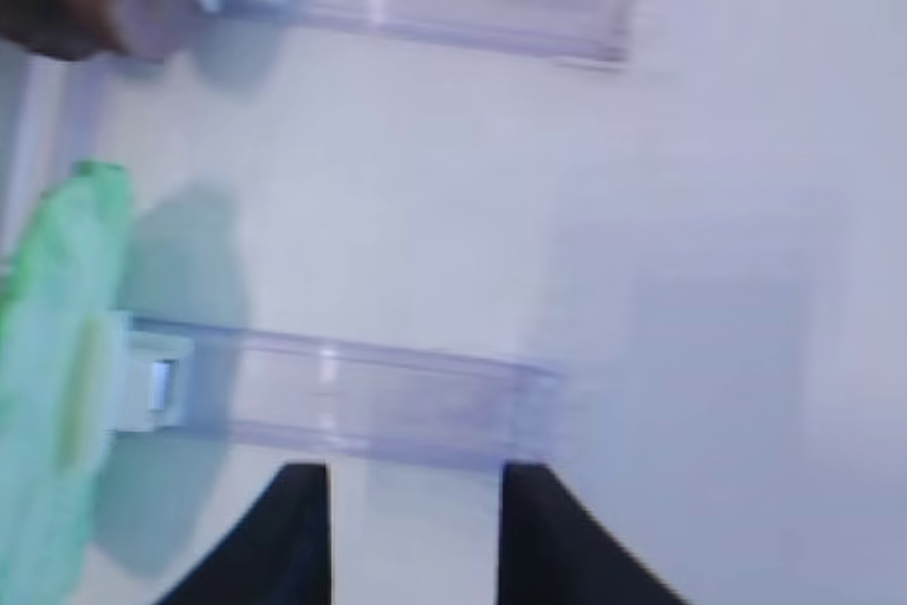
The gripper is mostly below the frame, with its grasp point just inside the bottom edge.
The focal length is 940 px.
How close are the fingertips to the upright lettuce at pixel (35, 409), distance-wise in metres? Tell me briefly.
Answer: That's about 0.126m.
